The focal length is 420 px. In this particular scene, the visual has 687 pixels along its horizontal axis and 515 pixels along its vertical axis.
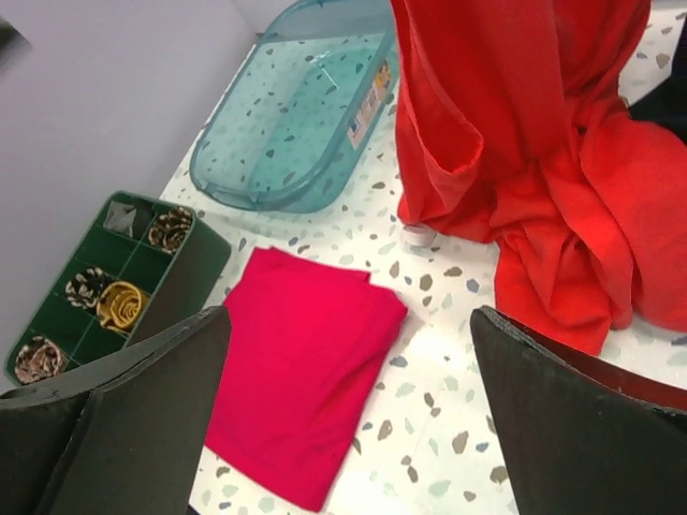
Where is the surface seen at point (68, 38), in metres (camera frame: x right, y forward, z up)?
(-0.421, 0.618, 0.335)

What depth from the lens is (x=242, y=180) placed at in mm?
667

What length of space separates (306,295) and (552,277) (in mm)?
267

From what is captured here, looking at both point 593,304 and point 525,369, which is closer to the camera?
point 525,369

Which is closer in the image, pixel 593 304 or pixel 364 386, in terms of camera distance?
pixel 593 304

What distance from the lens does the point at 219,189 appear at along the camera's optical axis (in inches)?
21.55

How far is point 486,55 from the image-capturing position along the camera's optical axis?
0.865 ft

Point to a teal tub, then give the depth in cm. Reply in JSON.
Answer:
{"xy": [301, 107], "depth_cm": 68.1}

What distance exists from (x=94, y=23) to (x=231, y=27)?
263 mm

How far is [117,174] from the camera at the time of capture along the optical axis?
0.715m

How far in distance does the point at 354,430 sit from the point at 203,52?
2.413ft

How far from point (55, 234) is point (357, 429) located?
574mm

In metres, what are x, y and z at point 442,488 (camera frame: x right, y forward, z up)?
(0.079, 0.363, -0.195)

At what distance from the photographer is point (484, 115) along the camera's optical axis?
0.301 meters

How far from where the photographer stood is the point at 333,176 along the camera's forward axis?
0.519m

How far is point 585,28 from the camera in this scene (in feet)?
1.005

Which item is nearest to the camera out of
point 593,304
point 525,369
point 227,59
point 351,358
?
point 525,369

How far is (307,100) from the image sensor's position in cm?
68.2
